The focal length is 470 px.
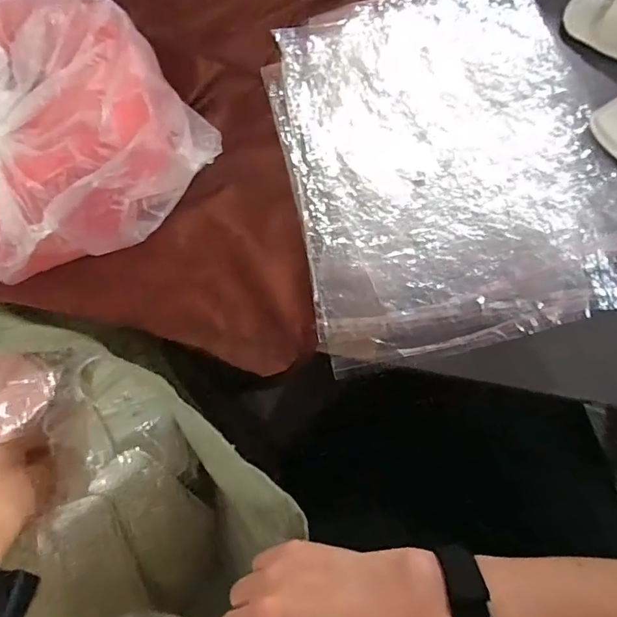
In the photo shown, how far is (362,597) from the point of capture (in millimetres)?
301

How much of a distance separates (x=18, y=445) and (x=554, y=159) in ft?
2.05

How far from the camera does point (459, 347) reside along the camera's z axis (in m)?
0.44

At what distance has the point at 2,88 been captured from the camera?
395 millimetres

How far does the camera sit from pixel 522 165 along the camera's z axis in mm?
494

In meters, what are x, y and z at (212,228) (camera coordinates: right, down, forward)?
(-0.108, -0.090, 0.516)

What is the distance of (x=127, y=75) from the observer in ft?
1.33

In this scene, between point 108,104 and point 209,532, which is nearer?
point 108,104

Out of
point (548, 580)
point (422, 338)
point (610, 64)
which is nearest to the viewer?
point (548, 580)

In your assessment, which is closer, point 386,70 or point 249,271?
point 249,271

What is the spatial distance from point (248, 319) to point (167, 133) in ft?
0.67

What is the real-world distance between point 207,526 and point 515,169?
1.740 ft

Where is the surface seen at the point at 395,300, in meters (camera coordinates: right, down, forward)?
(0.081, -0.009, 0.446)

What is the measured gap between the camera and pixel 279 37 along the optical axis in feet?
1.70

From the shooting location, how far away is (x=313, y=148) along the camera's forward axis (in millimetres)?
498

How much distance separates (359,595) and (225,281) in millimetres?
294

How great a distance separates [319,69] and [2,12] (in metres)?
0.34

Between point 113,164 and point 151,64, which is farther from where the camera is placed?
point 151,64

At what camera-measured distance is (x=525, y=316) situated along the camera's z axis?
0.44 metres

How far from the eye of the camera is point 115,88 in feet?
1.31

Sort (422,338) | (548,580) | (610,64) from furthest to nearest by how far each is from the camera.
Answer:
1. (610,64)
2. (422,338)
3. (548,580)

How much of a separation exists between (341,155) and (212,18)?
0.982 feet

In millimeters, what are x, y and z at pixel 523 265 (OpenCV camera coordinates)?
(206, -43, 459)
